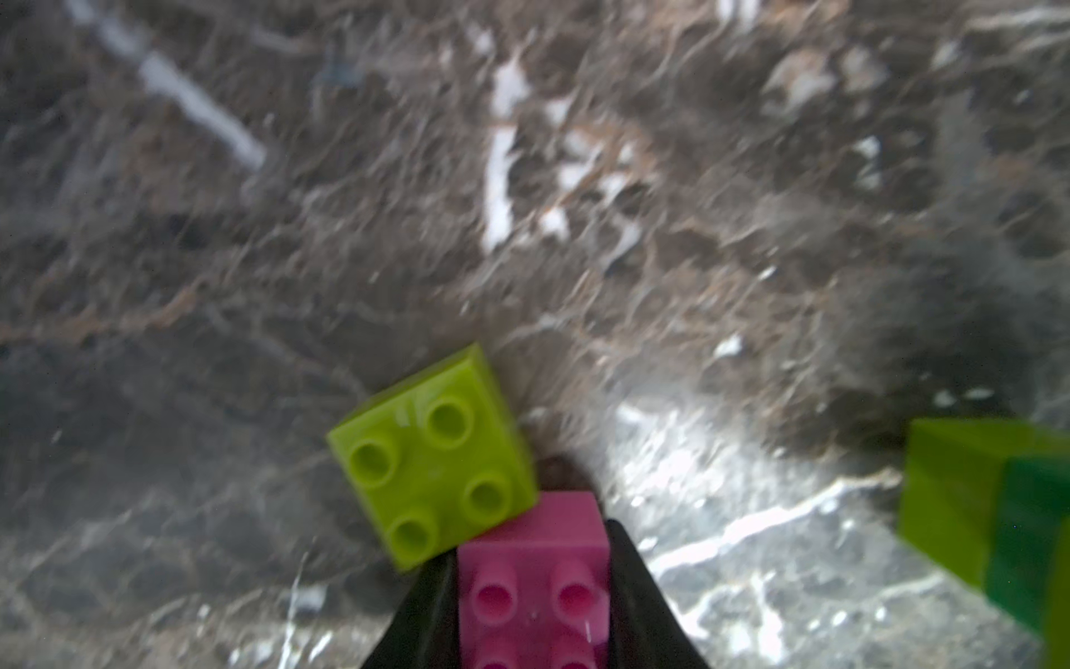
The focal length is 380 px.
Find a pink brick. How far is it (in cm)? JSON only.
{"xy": [533, 602], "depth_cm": 7.4}
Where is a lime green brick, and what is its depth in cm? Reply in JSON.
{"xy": [429, 449], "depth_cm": 7.2}
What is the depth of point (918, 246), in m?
0.092
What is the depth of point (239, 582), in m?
0.096
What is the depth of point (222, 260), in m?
0.086
